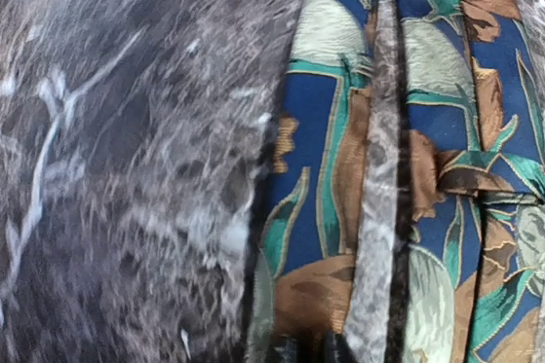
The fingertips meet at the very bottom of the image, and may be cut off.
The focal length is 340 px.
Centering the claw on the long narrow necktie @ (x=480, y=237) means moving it 6 cm to the right and 2 cm up.
